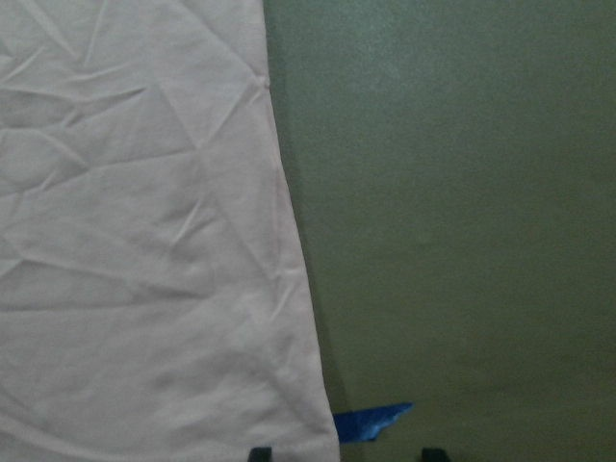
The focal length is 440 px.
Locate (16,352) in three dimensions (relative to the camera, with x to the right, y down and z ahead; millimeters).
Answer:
(-106, 45, 160)

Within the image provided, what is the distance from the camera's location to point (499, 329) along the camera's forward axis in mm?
155

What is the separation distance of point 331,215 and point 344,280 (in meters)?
0.02

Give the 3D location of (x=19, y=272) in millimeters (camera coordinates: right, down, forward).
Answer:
(-106, 16, 163)

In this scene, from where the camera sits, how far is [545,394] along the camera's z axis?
0.500 ft

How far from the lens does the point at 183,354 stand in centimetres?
15.8

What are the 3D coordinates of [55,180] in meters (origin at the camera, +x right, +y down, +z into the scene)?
(-0.095, -0.018, 0.166)

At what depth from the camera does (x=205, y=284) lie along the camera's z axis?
160 millimetres

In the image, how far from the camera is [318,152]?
6.47 inches

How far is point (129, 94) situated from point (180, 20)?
35mm

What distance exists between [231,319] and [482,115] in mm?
117

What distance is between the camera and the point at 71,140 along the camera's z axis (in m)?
0.17

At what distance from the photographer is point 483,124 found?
0.535ft

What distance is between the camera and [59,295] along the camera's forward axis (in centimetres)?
16.2

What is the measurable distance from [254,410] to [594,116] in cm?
16.1

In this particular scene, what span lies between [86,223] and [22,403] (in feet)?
0.22

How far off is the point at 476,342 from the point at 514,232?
4.1 cm

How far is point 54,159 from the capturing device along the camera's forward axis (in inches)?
6.57
